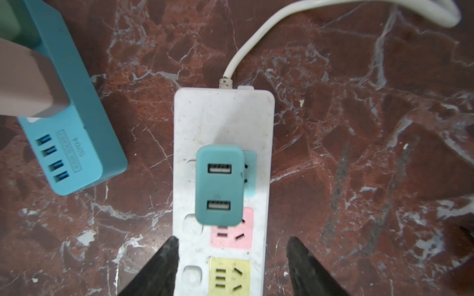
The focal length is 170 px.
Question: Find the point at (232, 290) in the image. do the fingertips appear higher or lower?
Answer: higher

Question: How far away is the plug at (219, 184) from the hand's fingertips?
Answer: approx 34 mm

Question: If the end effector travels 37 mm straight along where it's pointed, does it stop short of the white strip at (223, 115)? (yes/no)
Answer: yes

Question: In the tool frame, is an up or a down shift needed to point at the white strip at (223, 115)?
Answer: up

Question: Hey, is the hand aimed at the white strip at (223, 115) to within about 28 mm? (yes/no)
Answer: no

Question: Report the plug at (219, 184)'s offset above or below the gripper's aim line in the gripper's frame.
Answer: 33 mm up

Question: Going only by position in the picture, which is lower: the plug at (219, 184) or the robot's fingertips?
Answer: the robot's fingertips

